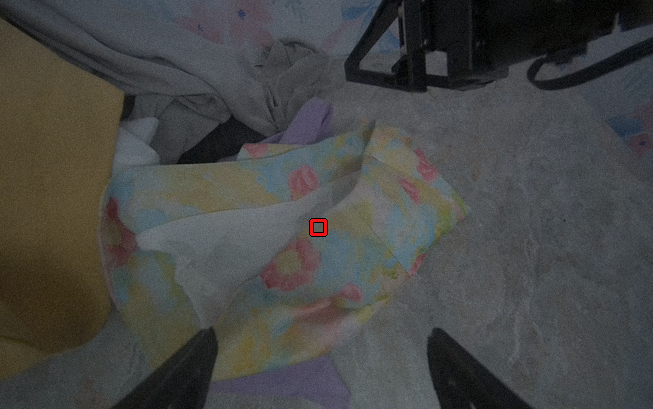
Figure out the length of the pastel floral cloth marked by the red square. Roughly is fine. 32 centimetres
